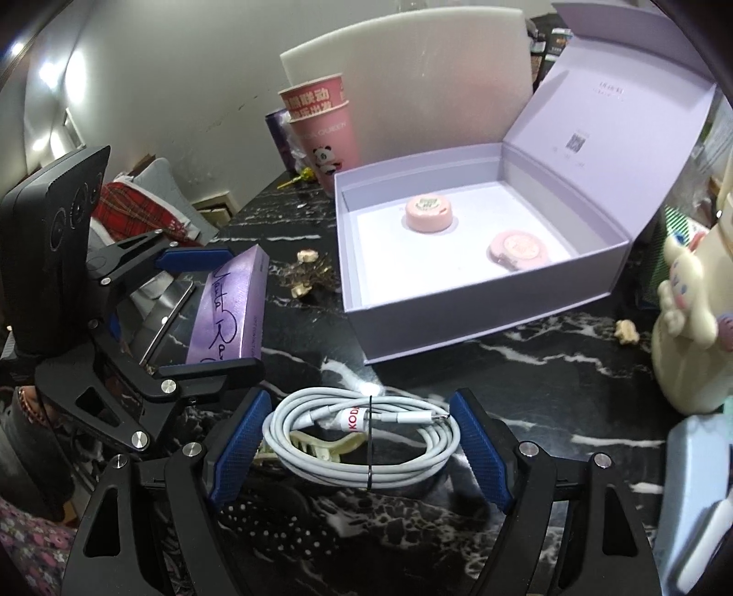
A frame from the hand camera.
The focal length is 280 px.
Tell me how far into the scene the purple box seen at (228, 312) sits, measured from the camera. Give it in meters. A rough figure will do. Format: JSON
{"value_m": 0.15}

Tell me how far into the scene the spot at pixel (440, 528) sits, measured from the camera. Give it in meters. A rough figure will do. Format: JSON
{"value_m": 0.12}

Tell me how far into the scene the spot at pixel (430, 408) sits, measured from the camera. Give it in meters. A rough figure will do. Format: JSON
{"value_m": 0.11}

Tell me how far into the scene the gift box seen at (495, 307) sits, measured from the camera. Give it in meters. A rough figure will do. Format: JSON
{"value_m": 0.17}

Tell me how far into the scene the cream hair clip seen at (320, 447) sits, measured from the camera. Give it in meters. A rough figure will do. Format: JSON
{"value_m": 0.15}

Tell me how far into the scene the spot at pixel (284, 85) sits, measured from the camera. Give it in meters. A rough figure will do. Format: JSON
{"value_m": 0.52}

